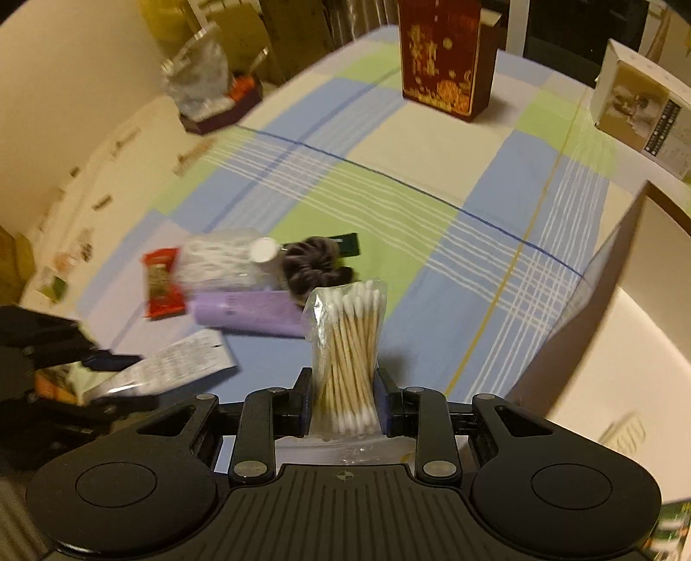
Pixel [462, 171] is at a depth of 12 inches.
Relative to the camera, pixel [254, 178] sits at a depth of 14 inches.
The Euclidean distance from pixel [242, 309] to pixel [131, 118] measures 63 inches.
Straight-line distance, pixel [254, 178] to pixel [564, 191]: 14 inches.
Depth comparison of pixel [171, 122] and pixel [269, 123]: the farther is pixel [171, 122].
